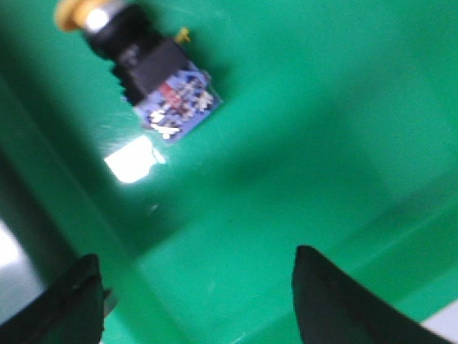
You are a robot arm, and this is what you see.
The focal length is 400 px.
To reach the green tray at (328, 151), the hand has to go right.
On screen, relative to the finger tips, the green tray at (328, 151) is higher.
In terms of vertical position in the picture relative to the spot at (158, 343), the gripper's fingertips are further up.
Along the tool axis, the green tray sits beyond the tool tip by 4 inches.
